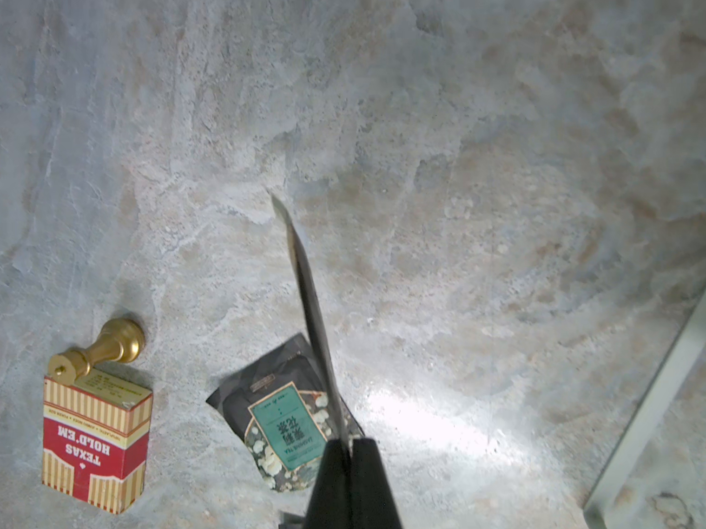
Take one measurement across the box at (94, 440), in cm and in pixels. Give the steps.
True span ≈ 7.0 cm
Opposite edges: (43, 435), (147, 446)
Apparent span = √((147 − 43)² + (446 − 435)²) = 105 px
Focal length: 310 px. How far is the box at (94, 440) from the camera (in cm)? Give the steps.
Depth = focal length × true span / apparent span = 310 × 7.0 / 105 = 20.7 cm
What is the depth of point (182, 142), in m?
0.182
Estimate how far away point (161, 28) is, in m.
0.170
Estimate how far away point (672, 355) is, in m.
0.165
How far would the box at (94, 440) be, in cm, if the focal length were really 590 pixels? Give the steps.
Depth = focal length × true span / apparent span = 590 × 7.0 / 105 = 39.3 cm
